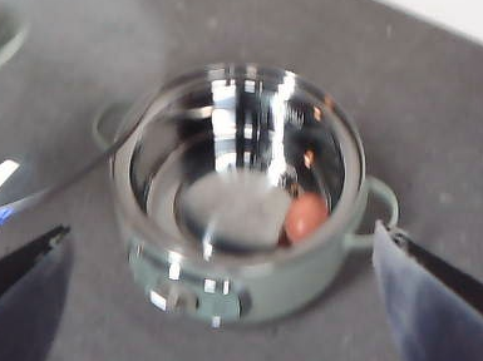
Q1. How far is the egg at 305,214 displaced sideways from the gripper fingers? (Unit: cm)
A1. right: 6.9

